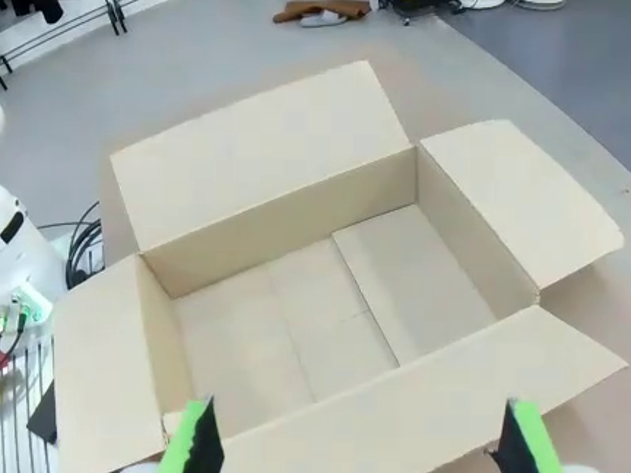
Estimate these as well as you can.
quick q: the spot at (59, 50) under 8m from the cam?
Yes

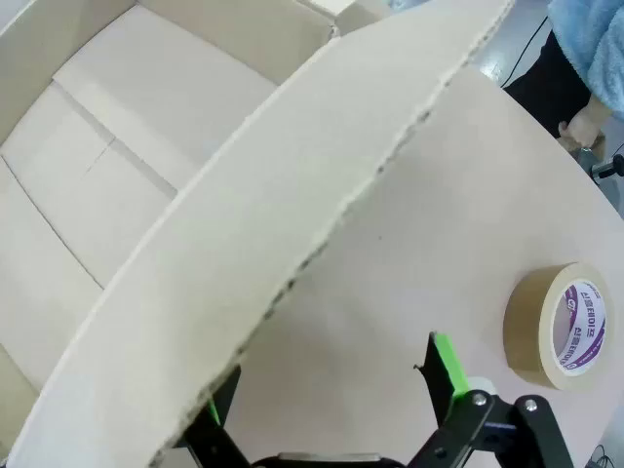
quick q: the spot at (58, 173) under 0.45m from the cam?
Yes

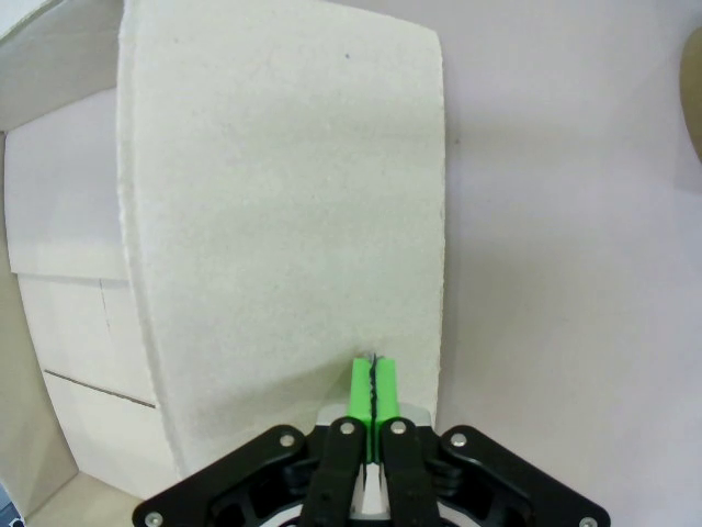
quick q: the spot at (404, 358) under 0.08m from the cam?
No

